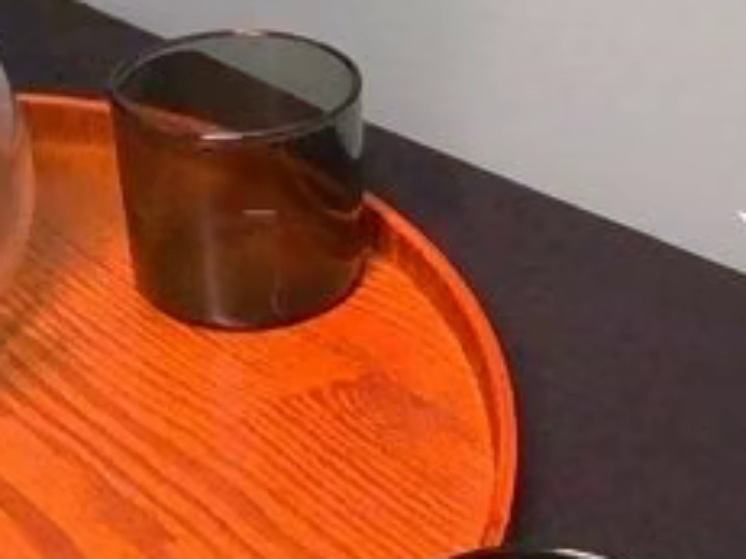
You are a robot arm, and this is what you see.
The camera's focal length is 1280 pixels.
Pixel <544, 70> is 4cm above the table.
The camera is 20cm above the table.
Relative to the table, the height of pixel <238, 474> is 0cm.
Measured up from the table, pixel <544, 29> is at 5cm.
